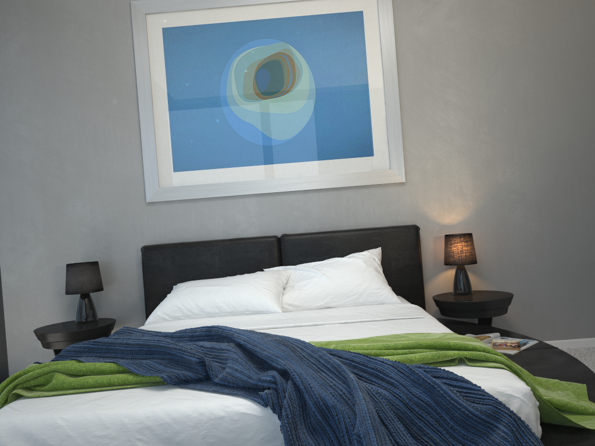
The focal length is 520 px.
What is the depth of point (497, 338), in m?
2.65
